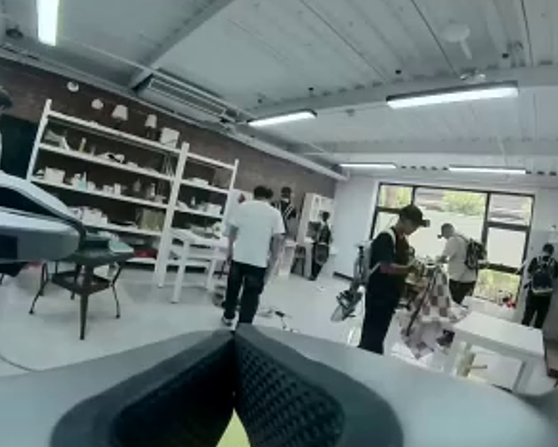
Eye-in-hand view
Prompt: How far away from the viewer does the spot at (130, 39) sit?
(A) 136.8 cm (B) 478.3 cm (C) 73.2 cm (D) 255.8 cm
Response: D

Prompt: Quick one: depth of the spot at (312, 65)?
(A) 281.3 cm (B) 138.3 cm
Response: A

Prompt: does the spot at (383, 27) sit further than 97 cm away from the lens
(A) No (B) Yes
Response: B

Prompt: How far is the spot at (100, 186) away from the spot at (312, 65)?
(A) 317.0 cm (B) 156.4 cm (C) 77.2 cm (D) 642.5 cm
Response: A

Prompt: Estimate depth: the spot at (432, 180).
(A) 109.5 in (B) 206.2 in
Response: B

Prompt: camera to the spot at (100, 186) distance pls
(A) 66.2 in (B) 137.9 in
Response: B

